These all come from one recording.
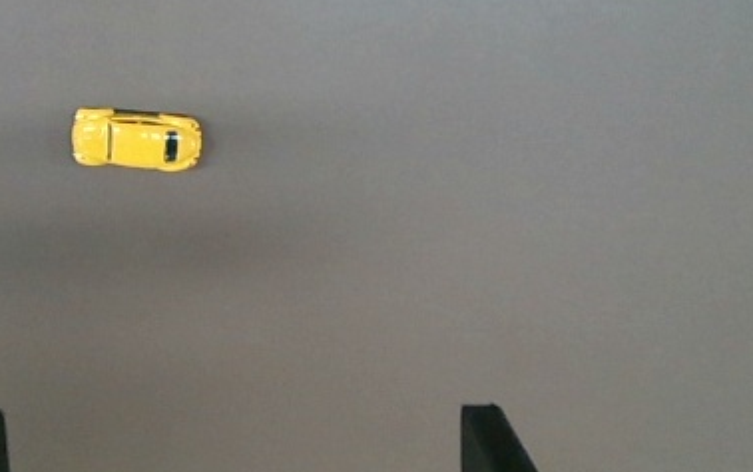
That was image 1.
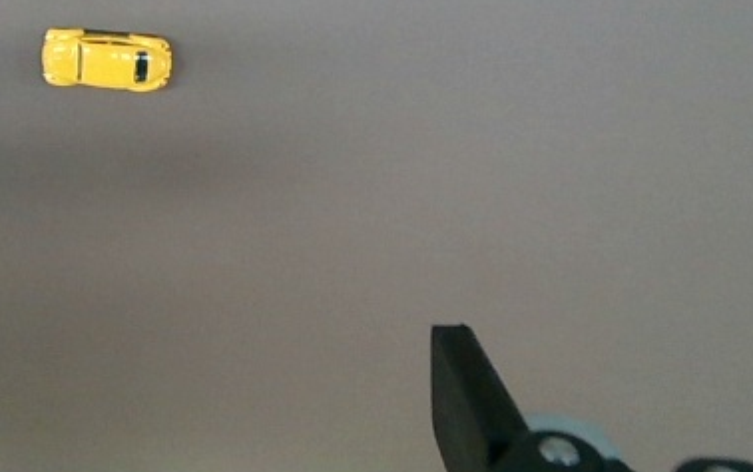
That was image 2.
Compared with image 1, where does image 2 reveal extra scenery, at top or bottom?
Bottom
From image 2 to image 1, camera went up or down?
Up
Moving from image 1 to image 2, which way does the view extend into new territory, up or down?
Down
